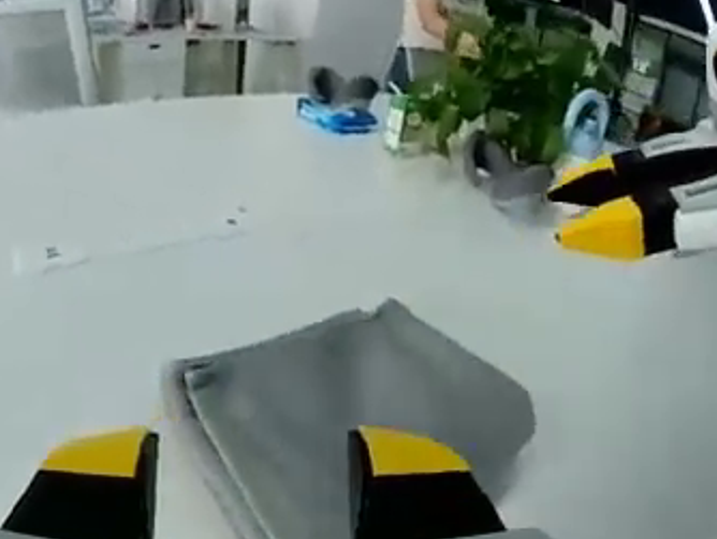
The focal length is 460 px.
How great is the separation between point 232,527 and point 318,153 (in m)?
0.63

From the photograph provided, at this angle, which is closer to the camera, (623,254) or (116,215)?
(623,254)

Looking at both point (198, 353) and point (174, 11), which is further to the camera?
point (174, 11)

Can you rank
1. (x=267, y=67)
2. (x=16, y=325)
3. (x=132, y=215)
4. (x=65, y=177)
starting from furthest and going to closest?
(x=267, y=67)
(x=65, y=177)
(x=132, y=215)
(x=16, y=325)

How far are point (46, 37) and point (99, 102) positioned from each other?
0.722ft

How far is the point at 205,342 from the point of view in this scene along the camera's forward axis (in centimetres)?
32.8

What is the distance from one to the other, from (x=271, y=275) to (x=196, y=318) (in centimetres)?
9.4

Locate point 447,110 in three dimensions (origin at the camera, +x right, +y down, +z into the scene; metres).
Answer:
(0.158, -0.262, 0.728)

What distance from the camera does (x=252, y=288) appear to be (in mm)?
397

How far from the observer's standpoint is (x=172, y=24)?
2.83m

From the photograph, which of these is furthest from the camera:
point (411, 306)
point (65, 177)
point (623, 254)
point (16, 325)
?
point (65, 177)

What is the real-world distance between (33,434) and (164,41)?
2595 millimetres

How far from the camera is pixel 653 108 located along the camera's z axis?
5516 mm

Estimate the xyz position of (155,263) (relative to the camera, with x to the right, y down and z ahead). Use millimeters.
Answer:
(-190, -4, 398)

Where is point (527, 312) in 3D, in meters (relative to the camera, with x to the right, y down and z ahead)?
(0.176, 0.046, 0.448)

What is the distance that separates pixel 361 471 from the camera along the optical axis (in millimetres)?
95

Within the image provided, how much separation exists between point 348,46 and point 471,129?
2826 mm

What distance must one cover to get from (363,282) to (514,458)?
0.22 meters

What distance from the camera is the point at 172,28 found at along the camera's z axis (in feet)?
8.31

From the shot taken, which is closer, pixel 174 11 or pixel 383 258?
pixel 383 258

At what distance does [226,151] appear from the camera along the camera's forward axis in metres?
0.68

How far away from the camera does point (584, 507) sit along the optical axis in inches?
9.99

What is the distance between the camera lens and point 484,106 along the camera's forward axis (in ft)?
2.28
